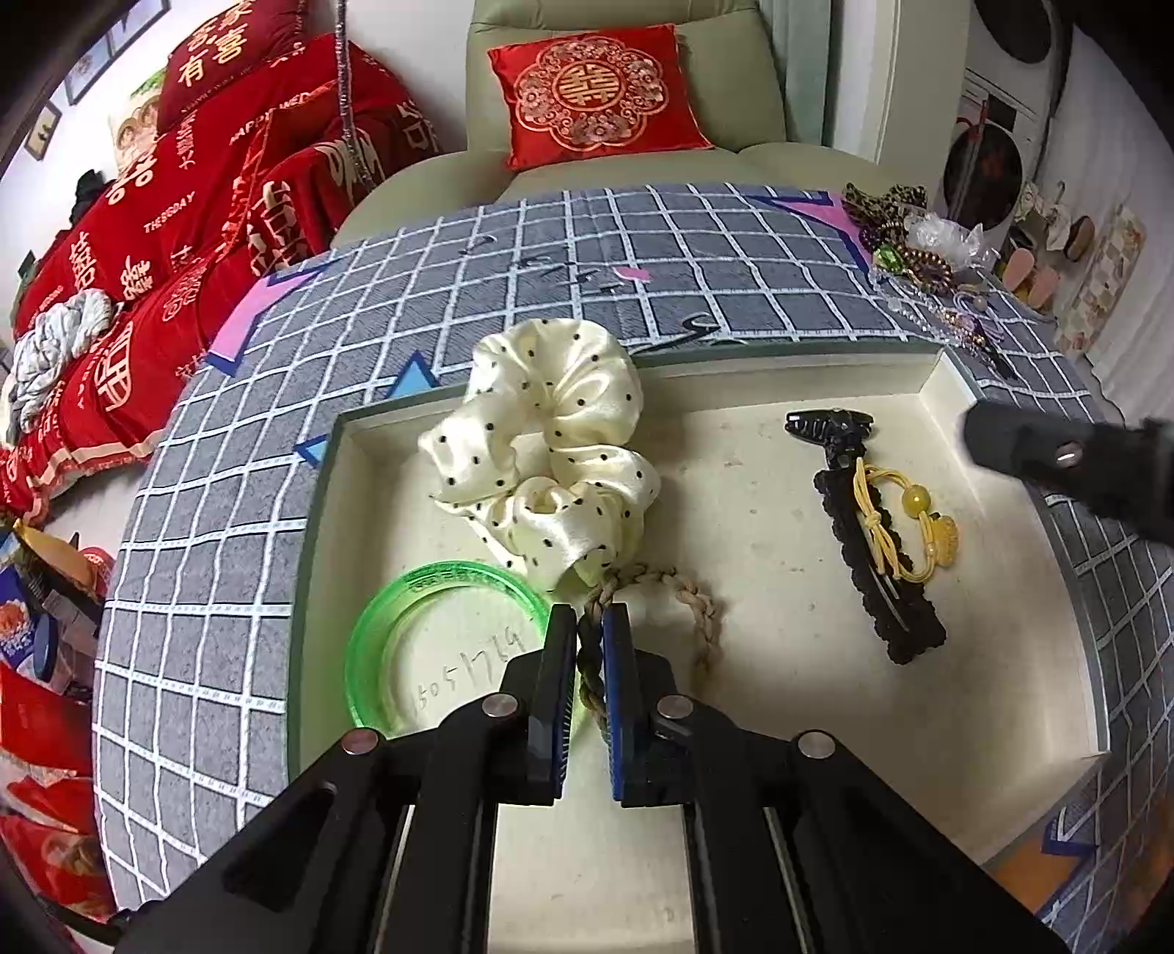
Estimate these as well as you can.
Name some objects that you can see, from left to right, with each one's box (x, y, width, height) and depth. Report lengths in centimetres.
1. white shallow box: [288, 344, 819, 608]; 17.7 cm
2. green bangle: [344, 561, 206, 177]; 14.3 cm
3. white polka dot scrunchie: [419, 319, 241, 272]; 13.8 cm
4. yellow beaded bracelet: [853, 458, 107, 125]; 13.8 cm

